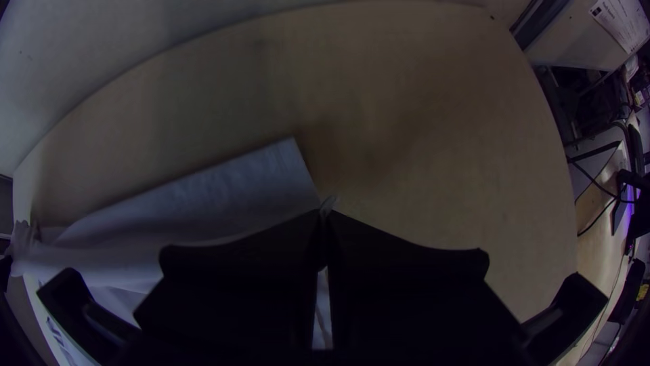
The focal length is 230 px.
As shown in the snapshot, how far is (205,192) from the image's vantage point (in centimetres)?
14.3

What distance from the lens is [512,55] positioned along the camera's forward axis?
192mm

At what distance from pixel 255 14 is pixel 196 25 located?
0.07 m

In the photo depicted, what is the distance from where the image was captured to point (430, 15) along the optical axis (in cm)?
20.0

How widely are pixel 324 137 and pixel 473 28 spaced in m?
0.22

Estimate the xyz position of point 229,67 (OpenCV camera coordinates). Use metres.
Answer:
(-0.083, -0.077, 0.183)

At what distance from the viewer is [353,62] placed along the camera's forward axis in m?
0.18

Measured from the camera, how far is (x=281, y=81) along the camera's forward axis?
17.8cm

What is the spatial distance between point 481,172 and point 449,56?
112 millimetres

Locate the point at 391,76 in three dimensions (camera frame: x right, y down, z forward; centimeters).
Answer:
(5.6, -6.4, 17.9)

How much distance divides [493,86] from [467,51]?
0.04 metres

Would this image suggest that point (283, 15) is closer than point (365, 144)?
No

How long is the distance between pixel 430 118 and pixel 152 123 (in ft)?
0.80

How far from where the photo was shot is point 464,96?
176 millimetres

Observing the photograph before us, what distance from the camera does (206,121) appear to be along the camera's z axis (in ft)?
0.56

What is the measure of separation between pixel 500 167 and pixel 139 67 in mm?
383

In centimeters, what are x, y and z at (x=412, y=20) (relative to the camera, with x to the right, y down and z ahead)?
(9.0, -13.7, 19.7)

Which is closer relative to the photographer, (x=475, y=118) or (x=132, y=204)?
(x=132, y=204)

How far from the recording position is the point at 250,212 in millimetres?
141

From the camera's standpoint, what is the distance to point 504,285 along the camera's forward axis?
5.31 inches
